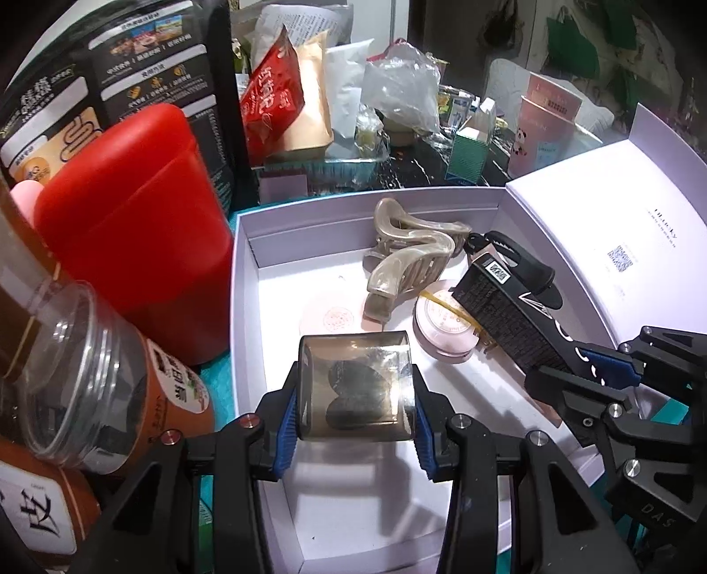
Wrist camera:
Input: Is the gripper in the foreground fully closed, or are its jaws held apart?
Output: Held apart, around an object
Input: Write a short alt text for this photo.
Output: A black gripper holds a small shiny item over an open pale box of accessories on a cluttered table.
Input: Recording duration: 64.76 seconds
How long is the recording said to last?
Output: The recording lasts 64.76 seconds.
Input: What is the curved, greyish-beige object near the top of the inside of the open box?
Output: A hair claw clip
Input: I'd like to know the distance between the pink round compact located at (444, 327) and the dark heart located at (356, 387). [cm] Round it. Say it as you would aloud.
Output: ten centimetres
